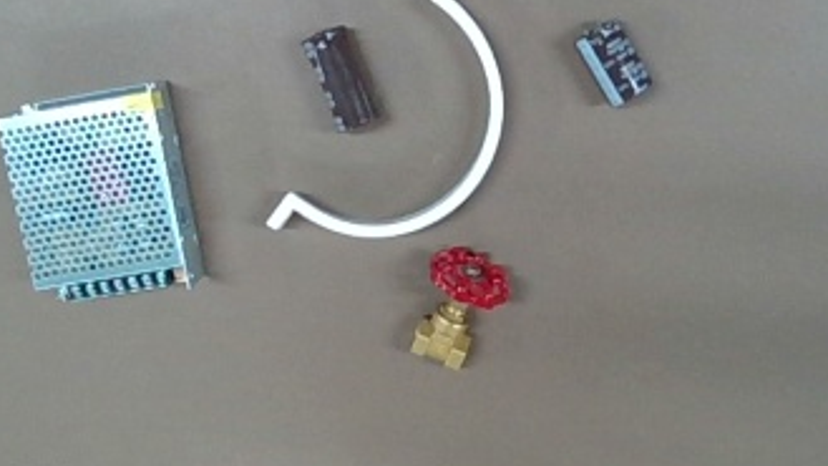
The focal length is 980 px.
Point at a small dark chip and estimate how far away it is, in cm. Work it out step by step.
Location: (330, 51)
Edges: (323, 30), (364, 128)
Apparent size = sqrt((364 - 323)^2 + (128 - 30)^2) = 106 px
Actual size: about 6.4 cm
Distance = focal length * actual size / apparent size = 980 * 6.4 / 106 = 59.2 cm
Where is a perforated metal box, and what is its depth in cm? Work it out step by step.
Location: (91, 162)
Edges: (81, 97), (120, 292)
Apparent size = sqrt((120 - 81)^2 + (292 - 97)^2) = 199 px
Actual size: about 12.4 cm
Distance = focal length * actual size / apparent size = 980 * 12.4 / 199 = 61.1 cm
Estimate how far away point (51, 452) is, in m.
0.658
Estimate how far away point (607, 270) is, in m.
0.627
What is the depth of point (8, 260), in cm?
64.2
